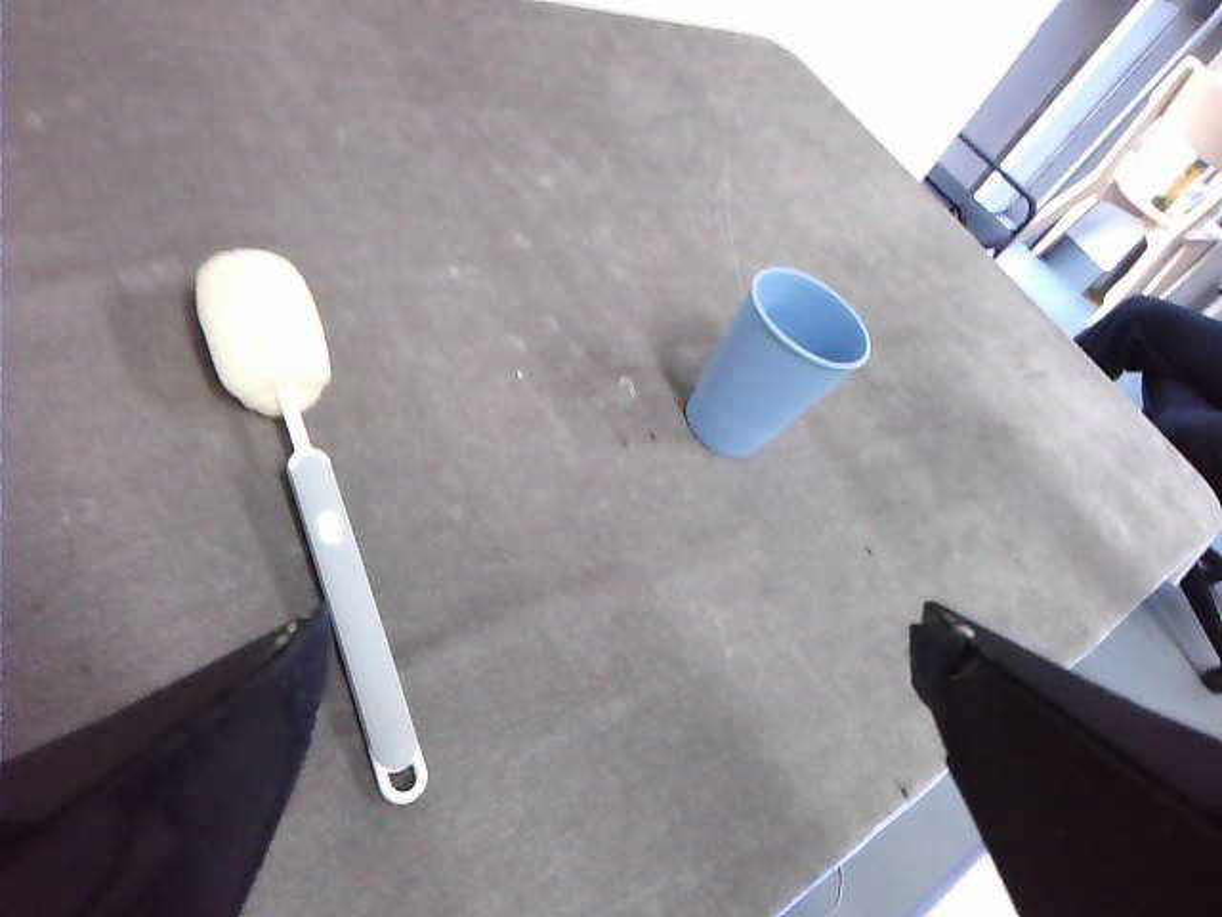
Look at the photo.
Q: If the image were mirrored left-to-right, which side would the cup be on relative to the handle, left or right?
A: left
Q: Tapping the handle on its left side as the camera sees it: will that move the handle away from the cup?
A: no
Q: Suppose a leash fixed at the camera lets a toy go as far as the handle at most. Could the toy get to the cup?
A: no
